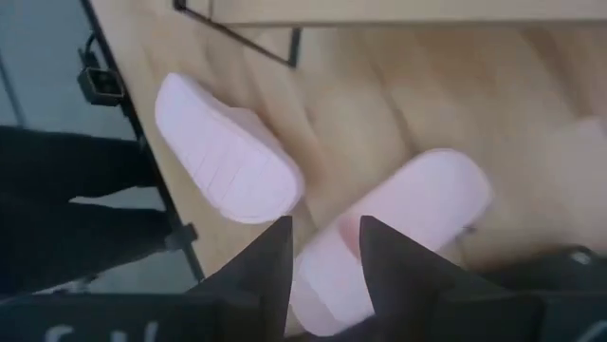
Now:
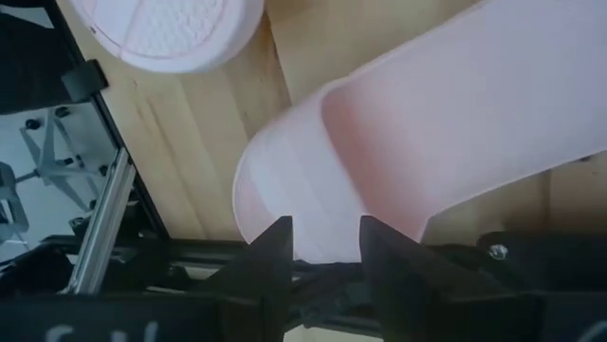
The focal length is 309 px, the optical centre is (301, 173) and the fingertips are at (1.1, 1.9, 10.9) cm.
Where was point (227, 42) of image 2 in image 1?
[285, 209]
